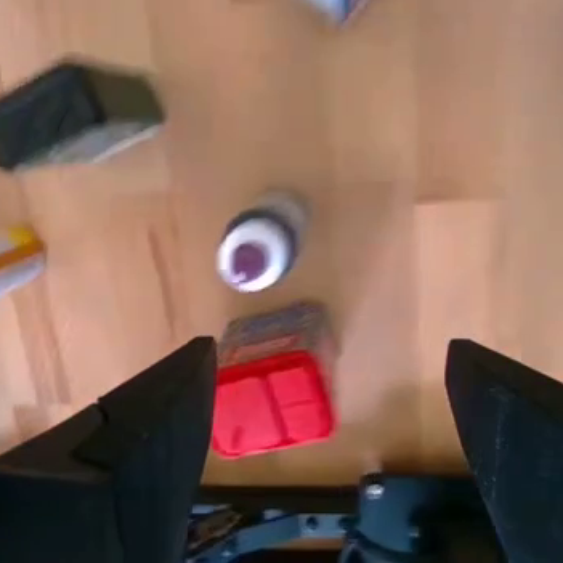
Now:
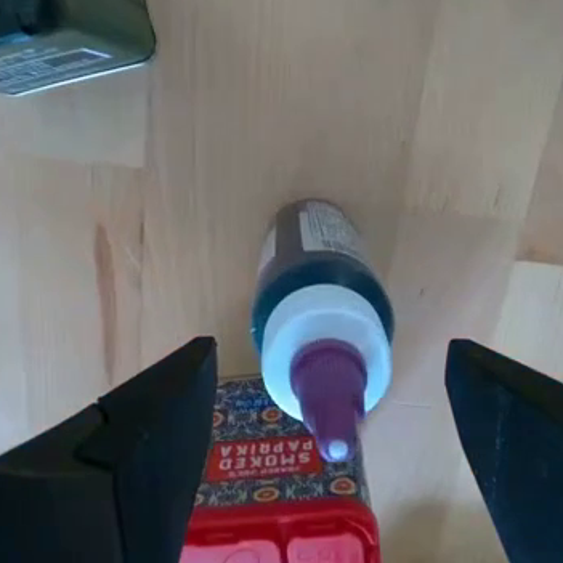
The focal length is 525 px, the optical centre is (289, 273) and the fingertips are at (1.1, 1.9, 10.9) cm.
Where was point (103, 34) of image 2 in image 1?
[130, 118]
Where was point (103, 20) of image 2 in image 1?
[129, 110]
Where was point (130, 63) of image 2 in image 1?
[151, 128]
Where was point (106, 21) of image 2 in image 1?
[131, 110]
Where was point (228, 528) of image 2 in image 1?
[236, 373]
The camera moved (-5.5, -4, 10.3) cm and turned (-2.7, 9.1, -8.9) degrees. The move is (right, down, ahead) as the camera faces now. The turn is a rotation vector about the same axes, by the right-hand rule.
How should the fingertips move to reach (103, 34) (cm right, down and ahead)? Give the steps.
In image 1: (130, 118)
Lens distortion: small
With the camera's turn undone = (130, 118) rotated by (2.7, -9.1, 8.9) degrees = (61, 49)
Parallax in x = 61 − 103 = -42 px
Pixels from centre = 61 − 289 = -228 px
Depth = (focal length × move right − pixels from centre × move ahead) ÷ parallax = (525 × (-5.5) − (-228) × 10.3) ÷ (-42) = (-2887.5 − (-2348.4)) ÷ (-42) = -539.1 ÷ (-42) = 12.8 cm
Right of the camera = (x − centre x) × depth ÷ focal length = (103 − 289) × 12.8 ÷ 525 = -4.5 cm
Down from the camera = (y − centre y) × depth ÷ focal length = (34 − 273) × 12.8 ÷ 525 = -5.8 cm
Offset = (right, down, depth) − fingertips = (-4.5, -5.8, 12.8) − (1.1, 1.9, 10.9) = (-5.6, -7.7, 1.9) cm
Would closing now pinch that exact spot? no
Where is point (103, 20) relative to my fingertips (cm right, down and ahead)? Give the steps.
In image 1: (129, 110)
Lens distortion: small
With the camera's turn undone = (129, 110) rotated by (2.7, -9.1, 8.9) degrees = (61, 40)
Parallax in x = 61 − 103 = -42 px
Pixels from centre = 61 − 289 = -228 px
Depth = (focal length × move right − pixels from centre × move ahead) ÷ parallax = (525 × (-5.5) − (-228) × 10.3) ÷ (-42) = (-2887.5 − (-2348.4)) ÷ (-42) = -539.1 ÷ (-42) = 12.8 cm
Right of the camera = (x − centre x) × depth ÷ focal length = (103 − 289) × 12.8 ÷ 525 = -4.5 cm
Down from the camera = (y − centre y) × depth ÷ focal length = (20 − 273) × 12.8 ÷ 525 = -6.2 cm
Offset = (right, down, depth) − fingertips = (-4.5, -6.2, 12.8) − (1.1, 1.9, 10.9) = (-5.6, -8.1, 1.9) cm
Would closing now pinch that exact spot? no
